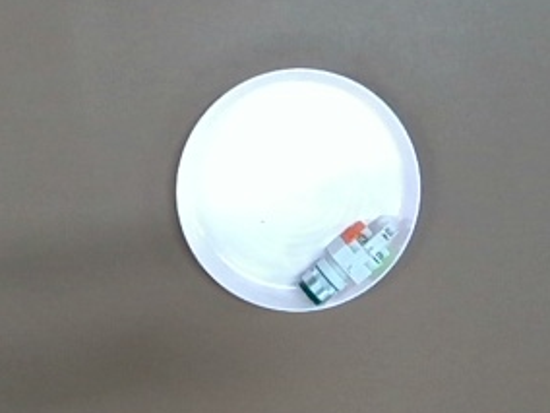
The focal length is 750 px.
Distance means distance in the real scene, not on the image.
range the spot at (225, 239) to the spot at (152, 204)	64 mm
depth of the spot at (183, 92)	575 mm
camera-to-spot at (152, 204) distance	584 mm
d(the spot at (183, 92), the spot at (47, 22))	116 mm
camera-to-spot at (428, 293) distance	604 mm
